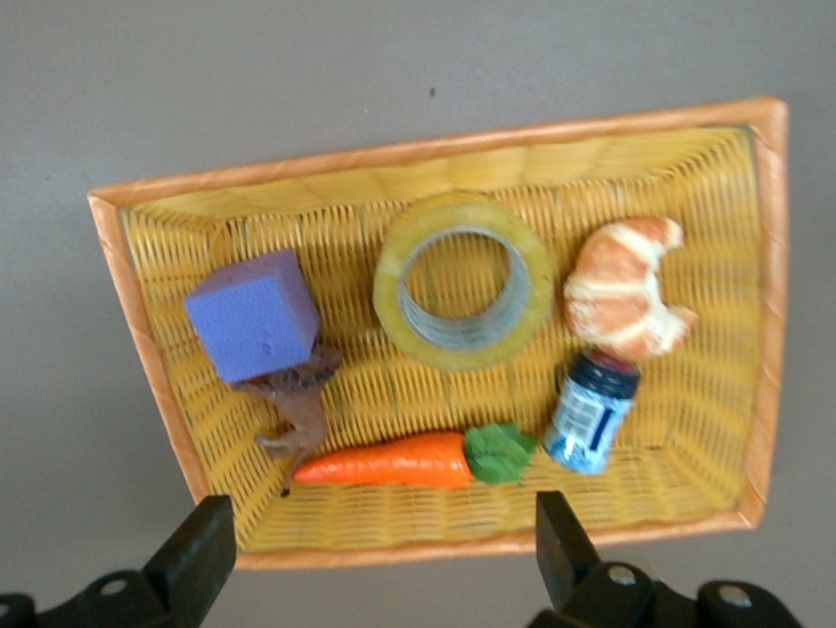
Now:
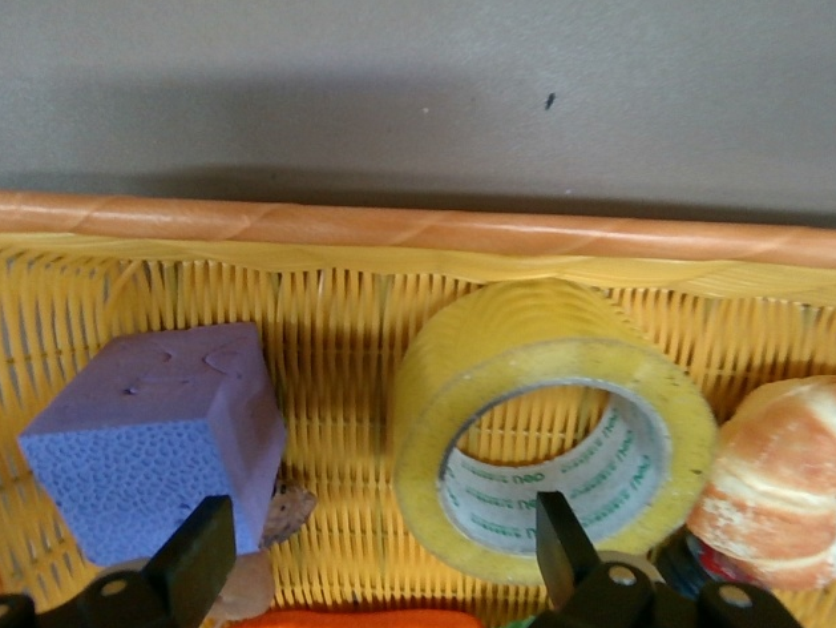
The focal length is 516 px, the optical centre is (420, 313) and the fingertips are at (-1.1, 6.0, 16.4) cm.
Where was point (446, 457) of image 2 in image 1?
[402, 287]
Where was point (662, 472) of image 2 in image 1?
[527, 282]
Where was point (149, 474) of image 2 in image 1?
[247, 314]
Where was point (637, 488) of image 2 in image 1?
[520, 299]
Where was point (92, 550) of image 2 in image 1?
[222, 370]
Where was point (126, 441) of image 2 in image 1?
[235, 294]
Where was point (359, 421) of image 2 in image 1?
[362, 304]
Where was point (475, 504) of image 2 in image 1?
[432, 330]
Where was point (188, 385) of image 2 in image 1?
[260, 270]
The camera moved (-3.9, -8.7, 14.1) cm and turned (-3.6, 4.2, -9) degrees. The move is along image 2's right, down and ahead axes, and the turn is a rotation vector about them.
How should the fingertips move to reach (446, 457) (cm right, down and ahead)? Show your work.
Same point in image 1: (402, 287)
Lens distortion: small
Without the rotation = (402, 287) rotated by (3.6, -4.2, 9) degrees = (371, 249)
Disparity in y = 249 - 457 = -208 px
Pixels from centre = 249 - 313 = -64 px
Depth = (focal length * move down - pixels from centre * move ahead) / disparity = (516 * (-8.7) - (-64) * 14.1) / (-208) = (-4489.2 - (-902.4)) / (-208) = -3586.8 / (-208) = 17.2 cm
Right of the camera = (x - centre x) * depth / focal length = (446 - 420) * 17.2 / 516 = 0.9 cm
Down from the camera = (y - centre y) * depth / focal length = (457 - 313) * 17.2 / 516 = 4.8 cm
From the fingertips = (right, down, depth) - fingertips = (0.9, 4.8, 17.2) - (-1.1, 6.0, 16.4) = (2.0, -1.2, 0.8) cm
Between the fingers? maybe
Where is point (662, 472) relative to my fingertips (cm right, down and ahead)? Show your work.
Same point in image 1: (527, 282)
Lens distortion: small
Without the rotation = (527, 282) rotated by (3.6, -4.2, 9) degrees = (495, 264)
Disparity in y = 264 - 472 = -208 px
Pixels from centre = 264 - 313 = -49 px
Depth = (focal length * move down - pixels from centre * move ahead) / disparity = (516 * (-8.7) - (-49) * 14.1) / (-208) = (-4489.2 - (-690.9)) / (-208) = -3798.3 / (-208) = 18.3 cm
Right of the camera = (x - centre x) * depth / focal length = (662 - 420) * 18.3 / 516 = 8.6 cm
Down from the camera = (y - centre y) * depth / focal length = (472 - 313) * 18.3 / 516 = 5.6 cm
From the fingertips = (right, down, depth) - fingertips = (8.6, 5.6, 18.3) - (-1.1, 6.0, 16.4) = (9.7, -0.4, 1.9) cm
Between the fingers? no
